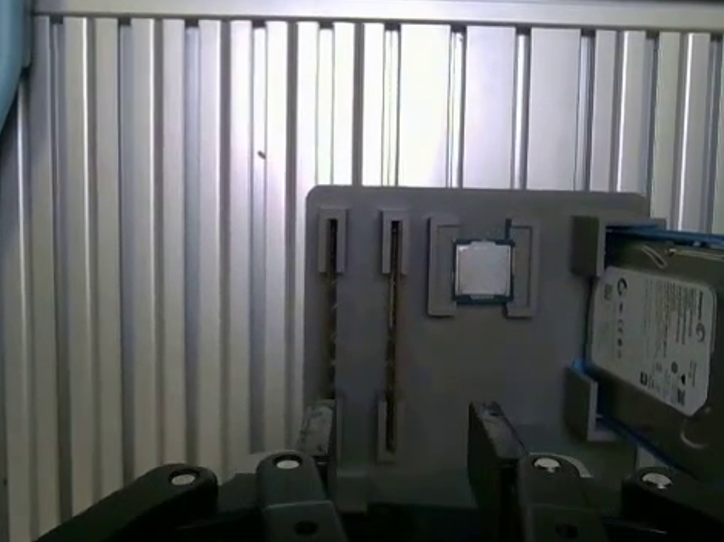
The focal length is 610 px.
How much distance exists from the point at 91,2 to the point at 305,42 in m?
0.127

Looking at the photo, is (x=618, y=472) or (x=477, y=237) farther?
(x=618, y=472)

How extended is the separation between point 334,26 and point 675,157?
0.729 ft

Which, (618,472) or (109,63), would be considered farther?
(618,472)

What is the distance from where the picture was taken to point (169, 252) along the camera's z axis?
1.203ft

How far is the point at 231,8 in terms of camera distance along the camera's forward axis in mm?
351

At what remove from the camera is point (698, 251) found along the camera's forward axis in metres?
0.262

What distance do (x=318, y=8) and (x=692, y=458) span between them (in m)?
0.303

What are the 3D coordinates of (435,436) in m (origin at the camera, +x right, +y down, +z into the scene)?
(0.045, 0.101, 0.375)

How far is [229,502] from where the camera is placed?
11.1 cm

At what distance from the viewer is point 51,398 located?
0.374 meters

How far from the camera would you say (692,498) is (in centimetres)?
10.3

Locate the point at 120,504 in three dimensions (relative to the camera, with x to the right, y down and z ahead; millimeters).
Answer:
(-39, 37, 97)

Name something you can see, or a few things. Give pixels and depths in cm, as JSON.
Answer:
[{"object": "flat grey plastic holder", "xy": [481, 375], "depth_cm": 37.2}]

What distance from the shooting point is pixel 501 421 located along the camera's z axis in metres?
0.143

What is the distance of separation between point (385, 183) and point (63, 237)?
19.7 cm

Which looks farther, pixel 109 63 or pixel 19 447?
pixel 19 447

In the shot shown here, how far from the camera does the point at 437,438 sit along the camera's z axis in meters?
0.375
